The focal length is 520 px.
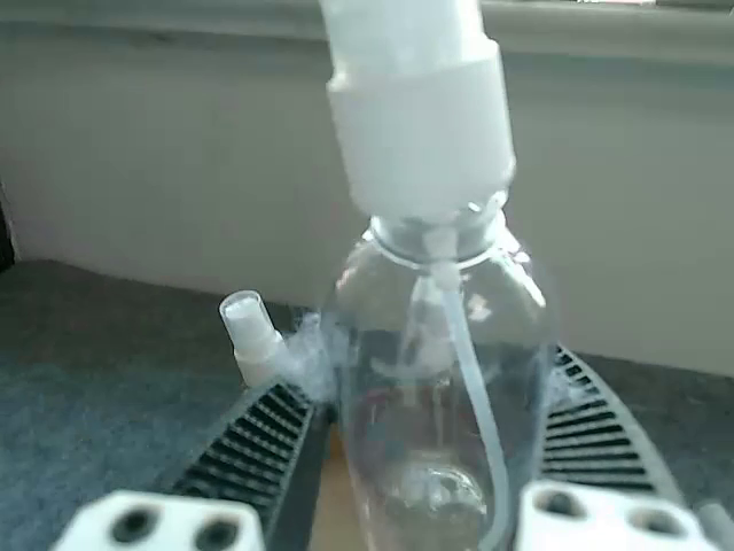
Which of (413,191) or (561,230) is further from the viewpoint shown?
(561,230)

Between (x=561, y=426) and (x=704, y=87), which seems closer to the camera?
(x=561, y=426)

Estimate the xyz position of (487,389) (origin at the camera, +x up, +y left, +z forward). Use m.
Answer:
(-0.022, -0.023, 0.100)

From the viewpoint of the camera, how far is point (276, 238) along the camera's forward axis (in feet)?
1.526

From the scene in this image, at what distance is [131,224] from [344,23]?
18.83 inches

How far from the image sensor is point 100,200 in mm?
495

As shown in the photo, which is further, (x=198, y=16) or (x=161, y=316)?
(x=161, y=316)

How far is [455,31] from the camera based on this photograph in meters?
0.074

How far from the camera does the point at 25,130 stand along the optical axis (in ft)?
1.584

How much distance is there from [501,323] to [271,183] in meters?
0.373

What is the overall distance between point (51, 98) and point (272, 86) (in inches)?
8.42

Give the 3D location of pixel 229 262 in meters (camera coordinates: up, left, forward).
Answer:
(0.012, 0.129, 0.489)

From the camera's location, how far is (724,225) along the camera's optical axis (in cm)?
37.2

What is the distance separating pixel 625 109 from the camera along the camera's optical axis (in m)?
0.356

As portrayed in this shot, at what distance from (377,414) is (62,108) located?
0.484 m

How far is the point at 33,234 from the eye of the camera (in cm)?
53.3

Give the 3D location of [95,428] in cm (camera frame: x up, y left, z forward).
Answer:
(-10.8, 18.9, 36.4)

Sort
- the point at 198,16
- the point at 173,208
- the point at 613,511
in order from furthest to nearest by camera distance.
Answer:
the point at 173,208
the point at 198,16
the point at 613,511

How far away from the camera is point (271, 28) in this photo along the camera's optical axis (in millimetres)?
362

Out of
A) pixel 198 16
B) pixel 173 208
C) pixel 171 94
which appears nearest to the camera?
pixel 198 16

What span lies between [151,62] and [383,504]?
0.423 m

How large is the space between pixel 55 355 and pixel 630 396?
18.74 inches

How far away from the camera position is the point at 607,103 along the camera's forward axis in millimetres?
357
